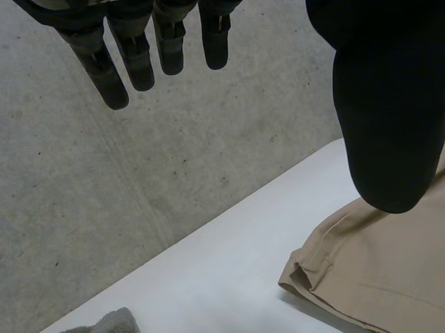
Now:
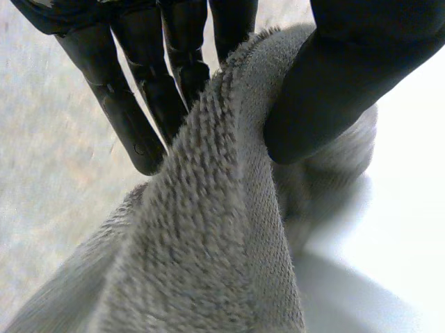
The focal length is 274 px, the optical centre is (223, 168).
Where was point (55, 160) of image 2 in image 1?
out of view
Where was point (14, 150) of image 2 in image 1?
out of view
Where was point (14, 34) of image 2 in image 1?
out of view
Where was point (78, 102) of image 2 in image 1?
[2, 213]
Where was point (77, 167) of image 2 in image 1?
out of view
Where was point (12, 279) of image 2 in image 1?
out of view
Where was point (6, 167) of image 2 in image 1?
out of view
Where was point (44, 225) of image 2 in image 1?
out of view
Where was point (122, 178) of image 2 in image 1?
[23, 281]
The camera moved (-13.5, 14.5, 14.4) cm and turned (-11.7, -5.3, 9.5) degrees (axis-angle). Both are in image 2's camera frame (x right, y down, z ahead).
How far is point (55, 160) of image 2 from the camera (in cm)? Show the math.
Same point in image 1: out of view, so can't triangulate
Estimated depth ~ 41.7 cm
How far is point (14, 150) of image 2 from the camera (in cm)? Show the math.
Same point in image 1: out of view, so can't triangulate
Estimated depth ~ 39.7 cm
